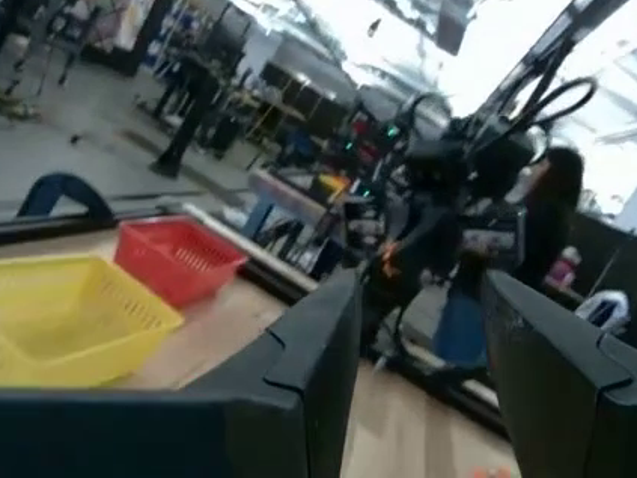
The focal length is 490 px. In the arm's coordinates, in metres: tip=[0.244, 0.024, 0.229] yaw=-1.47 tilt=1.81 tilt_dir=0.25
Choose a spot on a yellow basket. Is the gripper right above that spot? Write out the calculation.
Yellow basket: at (41, 321)
Going straight down, the gripper lands: below the image
Offset right in the image ≈ -0.209 m
Offset up in the image ≈ 0.297 m
Image right, in the arm's axes = (cos(yaw), sin(yaw)) = (cos(-1.47), sin(-1.47)) = (0.101, -0.995)
Image up, in the arm's axes = (-sin(yaw), cos(yaw)) = (0.995, 0.101)
Move = offset right × image right + offset up × image up = -0.209 × (0.101, -0.995) + 0.297 × (0.995, 0.101) = (0.274, 0.238) m
New position = tip + move = (0.244, 0.024) + (0.274, 0.238) = (0.518, 0.262) m
Distance to move = √(0.274² + 0.238²) = 0.363 m
Lined up (within 0.02 m)? 0.363 ≥ 0.02, so no
